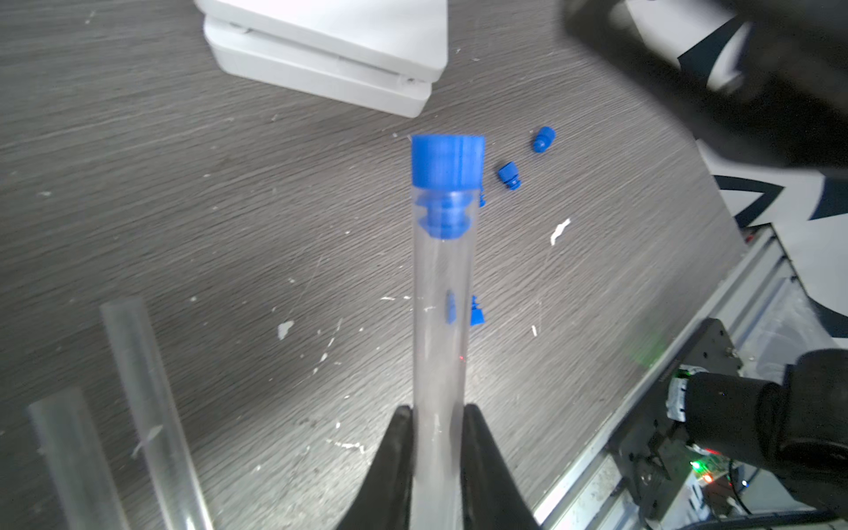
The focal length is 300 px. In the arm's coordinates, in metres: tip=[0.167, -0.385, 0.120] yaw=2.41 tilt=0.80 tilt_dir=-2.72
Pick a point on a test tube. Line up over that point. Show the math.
Test tube: at (172, 471)
Spot straight below the gripper: (364, 381)
Gap right in the picture ≈ -0.095 m
Gap up in the picture ≈ -0.035 m
Picture right, in the arm's axes = (cos(yaw), sin(yaw)) = (cos(2.41), sin(2.41)) = (-0.744, 0.668)
Picture up, in the arm's axes = (-sin(yaw), cos(yaw)) = (-0.668, -0.744)
Move = gap right × picture right + gap up × picture up = -0.095 × (-0.744, 0.668) + (-0.035) × (-0.668, -0.744) = (0.094, -0.037) m
Goal = tip + move = (0.167, -0.385) + (0.094, -0.037) = (0.261, -0.422) m
Distance to move = √(0.094² + (-0.037)²) = 0.101 m
Lined up already (within 0.02 m)? 0.101 ≥ 0.02, so no
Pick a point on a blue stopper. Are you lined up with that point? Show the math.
Blue stopper: at (546, 135)
Spot straight below the gripper: (364, 381)
Gap right in the picture ≈ 0.159 m
Gap up in the picture ≈ 0.199 m
Picture right, in the arm's axes = (cos(yaw), sin(yaw)) = (cos(2.41), sin(2.41)) = (-0.744, 0.668)
Picture up, in the arm's axes = (-sin(yaw), cos(yaw)) = (-0.668, -0.744)
Move = gap right × picture right + gap up × picture up = 0.159 × (-0.744, 0.668) + 0.199 × (-0.668, -0.744) = (-0.251, -0.042) m
Goal = tip + move = (0.167, -0.385) + (-0.251, -0.042) = (-0.084, -0.427) m
Distance to move = √((-0.251)² + (-0.042)²) = 0.254 m
Lined up (within 0.02 m)? 0.254 ≥ 0.02, so no
